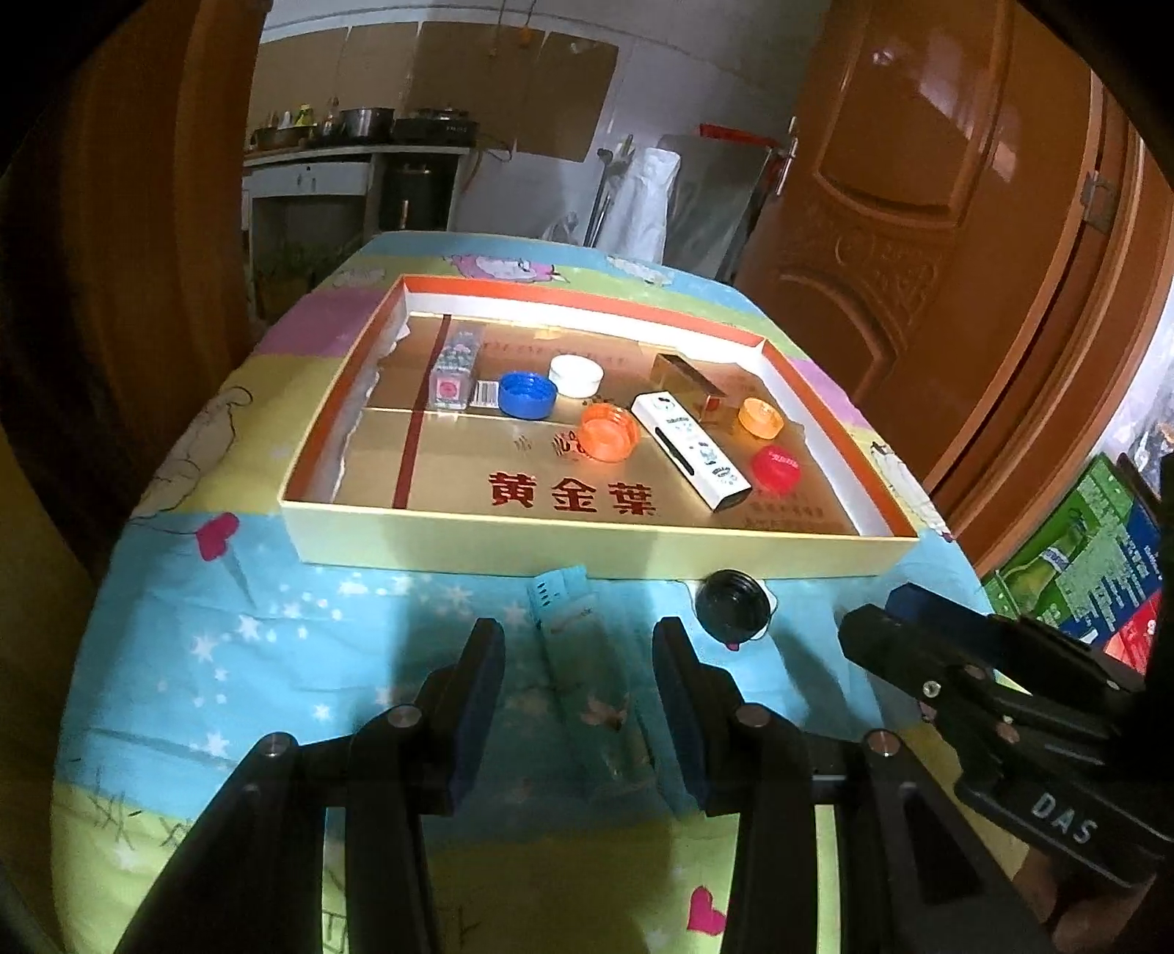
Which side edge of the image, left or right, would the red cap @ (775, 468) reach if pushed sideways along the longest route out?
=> left
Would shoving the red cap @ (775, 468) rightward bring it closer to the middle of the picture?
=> no
